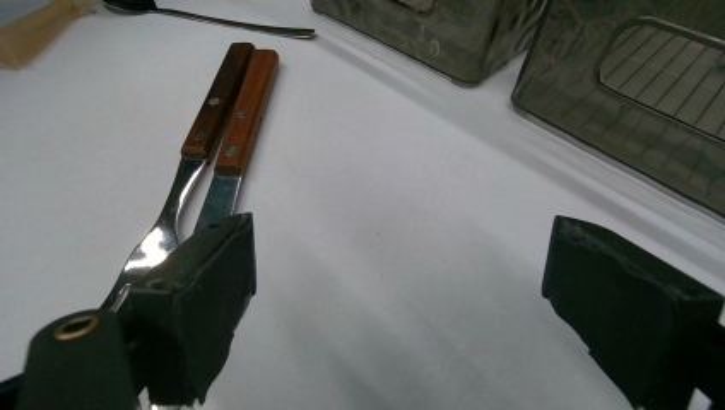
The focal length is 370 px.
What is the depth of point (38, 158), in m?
0.19
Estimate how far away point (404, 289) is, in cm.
14.1
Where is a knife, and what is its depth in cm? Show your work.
Position in the image: (248, 113)
Edge pixels: (223, 136), (252, 145)
Apparent size = sqrt((252 - 223)^2 + (145 - 136)^2) = 30 px
True size: about 1.5 cm
Depth = focal length * true size / apparent size = 370 * 1.5 / 30 = 18.5 cm
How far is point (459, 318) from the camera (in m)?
0.13
